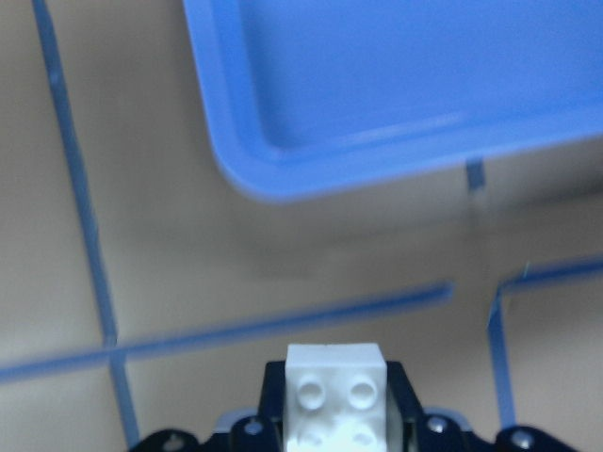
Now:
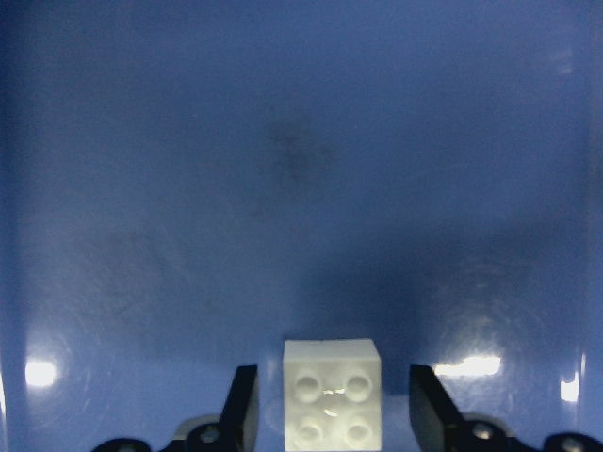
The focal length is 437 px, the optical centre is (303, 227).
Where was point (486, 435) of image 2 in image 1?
on the gripper
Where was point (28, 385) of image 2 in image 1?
[202, 92]
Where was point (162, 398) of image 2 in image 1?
[293, 83]
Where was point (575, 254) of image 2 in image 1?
out of view
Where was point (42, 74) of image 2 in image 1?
out of view
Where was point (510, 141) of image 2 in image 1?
out of view
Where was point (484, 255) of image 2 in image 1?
out of view
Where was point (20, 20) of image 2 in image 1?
out of view
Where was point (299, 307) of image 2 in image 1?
out of view
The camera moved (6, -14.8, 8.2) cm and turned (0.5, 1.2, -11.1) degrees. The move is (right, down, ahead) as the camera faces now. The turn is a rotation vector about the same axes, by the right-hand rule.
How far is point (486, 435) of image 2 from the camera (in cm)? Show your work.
In image 1: it moves with the camera, so can't triangulate
Estimated depth ≈ 10.7 cm
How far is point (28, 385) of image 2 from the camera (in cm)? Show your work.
In image 1: (202, 92)
Lens distortion: small
Without the rotation = (202, 92) rotated by (-0.5, -1.2, 11.1) degrees = (220, 78)
Shift in y = 78 − 385 = -307 px
Pixels from centre = 78 − 227 = -149 px
Depth = (focal length × move down − pixels from centre × move ahead) / shift = (437 × (-14.8) − (-149) × 8.2) / (-307) = (-6467.6 − (-1221.8)) / (-307) = -5245.8 / (-307) = 17.1 cm
